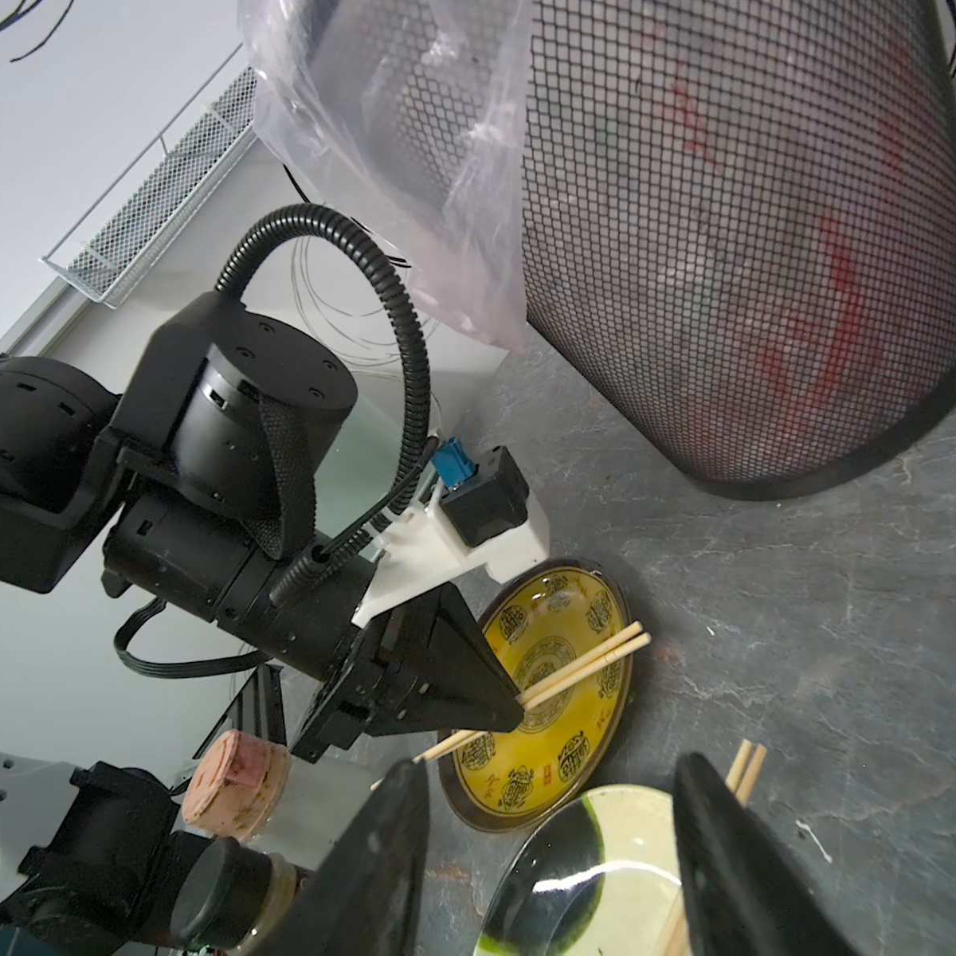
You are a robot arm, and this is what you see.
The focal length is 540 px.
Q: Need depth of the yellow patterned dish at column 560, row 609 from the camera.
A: 0.343 m
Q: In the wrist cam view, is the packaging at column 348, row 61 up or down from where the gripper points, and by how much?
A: up: 0.119 m
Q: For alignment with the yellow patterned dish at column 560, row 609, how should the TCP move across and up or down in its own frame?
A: right: 0.005 m, down: 0.136 m
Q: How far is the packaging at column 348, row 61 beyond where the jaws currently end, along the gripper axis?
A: 0.123 m
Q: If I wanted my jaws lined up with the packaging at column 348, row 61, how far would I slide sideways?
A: left: 0.059 m
